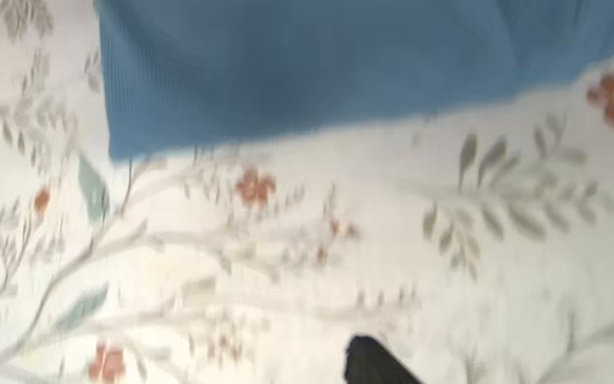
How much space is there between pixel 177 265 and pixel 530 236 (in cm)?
12.6

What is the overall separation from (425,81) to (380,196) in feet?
0.14

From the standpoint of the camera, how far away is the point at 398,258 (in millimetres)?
195

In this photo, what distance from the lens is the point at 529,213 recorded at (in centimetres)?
19.8

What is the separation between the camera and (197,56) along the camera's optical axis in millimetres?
174

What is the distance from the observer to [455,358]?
0.646 feet

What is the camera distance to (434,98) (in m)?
0.19

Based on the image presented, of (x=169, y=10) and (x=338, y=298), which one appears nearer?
(x=169, y=10)

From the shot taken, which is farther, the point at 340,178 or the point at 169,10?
the point at 340,178

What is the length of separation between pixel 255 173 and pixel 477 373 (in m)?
0.10

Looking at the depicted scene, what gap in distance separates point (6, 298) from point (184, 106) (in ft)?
0.36

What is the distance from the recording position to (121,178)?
18.6 cm

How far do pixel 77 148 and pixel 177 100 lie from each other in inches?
1.99

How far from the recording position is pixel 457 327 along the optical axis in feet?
0.65

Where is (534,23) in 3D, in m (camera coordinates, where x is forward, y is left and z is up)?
(0.183, -0.074, 0.056)

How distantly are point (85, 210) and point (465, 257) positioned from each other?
0.475ft

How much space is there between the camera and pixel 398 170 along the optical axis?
0.636 ft

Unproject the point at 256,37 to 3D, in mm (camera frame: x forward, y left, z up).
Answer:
(175, 19, 55)

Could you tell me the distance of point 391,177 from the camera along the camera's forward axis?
19.4 cm

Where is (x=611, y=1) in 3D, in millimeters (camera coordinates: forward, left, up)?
(185, -97, 61)
